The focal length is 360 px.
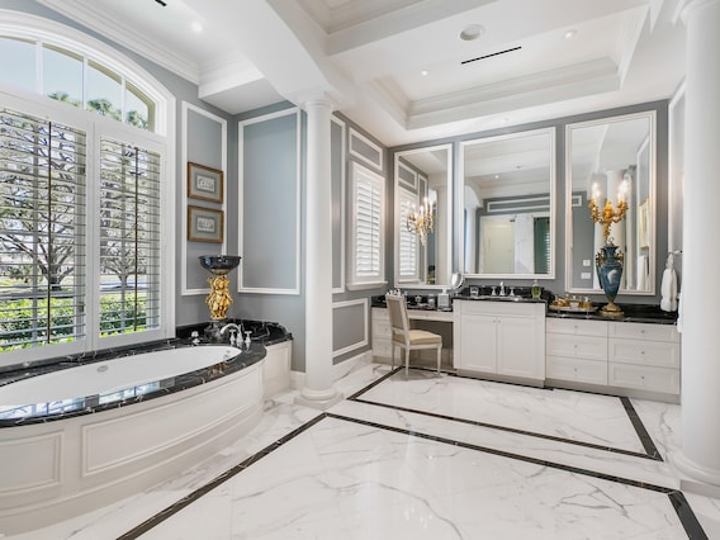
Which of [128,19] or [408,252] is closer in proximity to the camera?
[128,19]

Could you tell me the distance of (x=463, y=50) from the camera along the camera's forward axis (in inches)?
117

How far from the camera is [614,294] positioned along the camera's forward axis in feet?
12.3

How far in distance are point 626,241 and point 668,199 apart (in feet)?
1.82

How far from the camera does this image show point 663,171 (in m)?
3.83

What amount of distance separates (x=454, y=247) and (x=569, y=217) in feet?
4.51

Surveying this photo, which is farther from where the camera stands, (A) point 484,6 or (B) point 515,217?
(B) point 515,217

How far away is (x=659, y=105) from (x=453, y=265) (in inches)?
108

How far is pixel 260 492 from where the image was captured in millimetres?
2021

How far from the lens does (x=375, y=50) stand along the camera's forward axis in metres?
3.00

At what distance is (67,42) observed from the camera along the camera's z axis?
2895 mm

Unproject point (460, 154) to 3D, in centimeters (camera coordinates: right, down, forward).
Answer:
(133, -153, 480)

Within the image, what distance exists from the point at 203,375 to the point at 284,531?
3.76 ft

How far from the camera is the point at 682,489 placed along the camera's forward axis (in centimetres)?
205

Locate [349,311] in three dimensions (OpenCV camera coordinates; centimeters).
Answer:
(-13, 49, 436)

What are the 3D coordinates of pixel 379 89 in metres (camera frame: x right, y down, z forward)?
(0.21, -1.95, 3.94)

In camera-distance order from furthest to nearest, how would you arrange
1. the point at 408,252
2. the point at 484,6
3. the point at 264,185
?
1. the point at 408,252
2. the point at 264,185
3. the point at 484,6

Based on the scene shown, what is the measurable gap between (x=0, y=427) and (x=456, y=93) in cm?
477

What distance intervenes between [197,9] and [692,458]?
423 centimetres

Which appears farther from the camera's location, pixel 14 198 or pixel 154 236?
pixel 154 236

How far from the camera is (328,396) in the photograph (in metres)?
3.33

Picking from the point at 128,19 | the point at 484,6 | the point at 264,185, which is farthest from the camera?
the point at 264,185

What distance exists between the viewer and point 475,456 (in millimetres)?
2414
